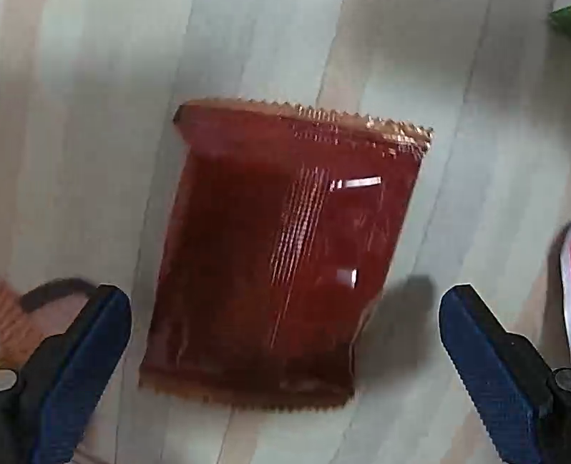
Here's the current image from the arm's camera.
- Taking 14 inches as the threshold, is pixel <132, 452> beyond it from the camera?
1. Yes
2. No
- 2
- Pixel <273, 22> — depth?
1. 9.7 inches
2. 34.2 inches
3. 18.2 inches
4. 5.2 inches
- 4
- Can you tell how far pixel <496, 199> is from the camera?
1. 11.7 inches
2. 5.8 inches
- 2
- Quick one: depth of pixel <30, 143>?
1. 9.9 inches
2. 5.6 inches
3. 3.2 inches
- 2
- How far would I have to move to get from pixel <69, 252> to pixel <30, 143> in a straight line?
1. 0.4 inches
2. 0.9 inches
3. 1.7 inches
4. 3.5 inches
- 3
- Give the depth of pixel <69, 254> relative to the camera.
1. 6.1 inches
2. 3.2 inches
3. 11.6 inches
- 1
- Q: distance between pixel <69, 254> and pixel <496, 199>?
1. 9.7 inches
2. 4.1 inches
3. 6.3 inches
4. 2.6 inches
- 3
